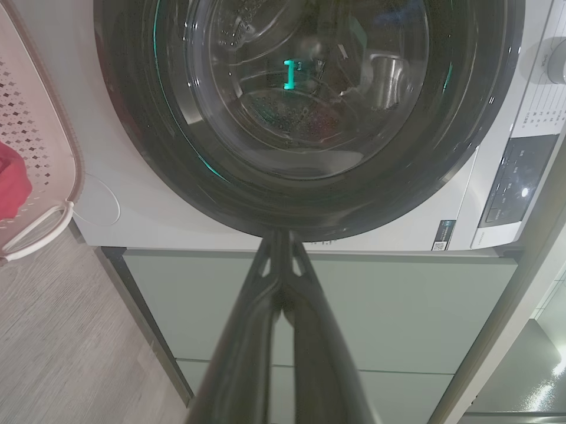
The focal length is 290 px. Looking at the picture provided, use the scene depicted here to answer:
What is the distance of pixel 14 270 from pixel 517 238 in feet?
2.96

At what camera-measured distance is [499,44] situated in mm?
307

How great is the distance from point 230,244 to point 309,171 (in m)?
0.21

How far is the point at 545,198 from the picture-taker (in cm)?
47.3

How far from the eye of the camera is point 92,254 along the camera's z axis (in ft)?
2.20

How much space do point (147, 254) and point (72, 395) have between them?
0.34 m

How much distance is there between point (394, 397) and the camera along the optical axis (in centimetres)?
85.0

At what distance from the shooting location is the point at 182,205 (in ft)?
1.71

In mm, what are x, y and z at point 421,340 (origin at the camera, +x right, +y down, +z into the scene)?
(340, 315, 680)

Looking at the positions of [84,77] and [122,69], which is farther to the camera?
[84,77]

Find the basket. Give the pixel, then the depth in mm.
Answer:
(1, 89), 389 mm

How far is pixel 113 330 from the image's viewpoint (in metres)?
0.73

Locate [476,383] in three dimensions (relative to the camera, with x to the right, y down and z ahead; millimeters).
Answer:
(514, 456, 715)

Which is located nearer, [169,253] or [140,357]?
[169,253]

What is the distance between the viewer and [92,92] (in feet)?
1.41

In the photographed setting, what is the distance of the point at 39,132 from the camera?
16.56 inches

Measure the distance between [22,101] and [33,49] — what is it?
0.08 m

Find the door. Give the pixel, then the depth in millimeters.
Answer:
(302,89), 432 millimeters

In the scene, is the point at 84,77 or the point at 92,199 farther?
the point at 92,199
